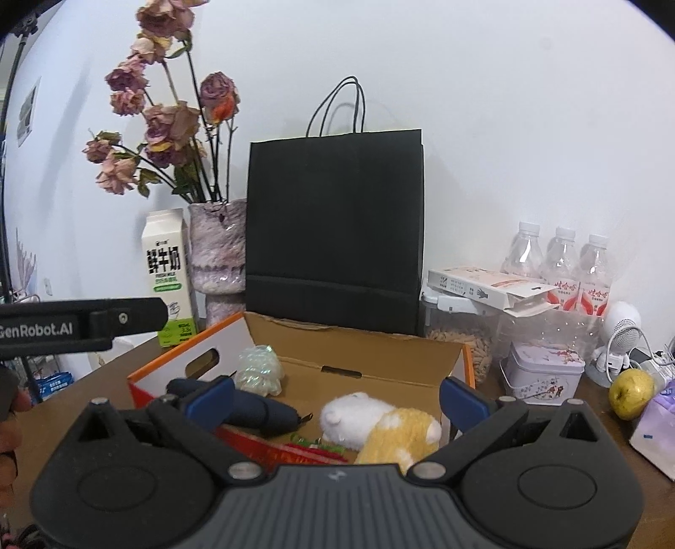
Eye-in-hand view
The camera is separated from the open cardboard box @ (422, 351) by 39 centimeters.
The camera is separated from the white-and-yellow plush toy @ (380, 427) by 25 centimeters.
The camera is separated from the dark blue pouch @ (252, 409) by 24 centimeters.
The camera is separated from the spot at (491, 148) by 39 centimeters.
The camera is separated from the spot at (468, 101) by 37 centimeters.
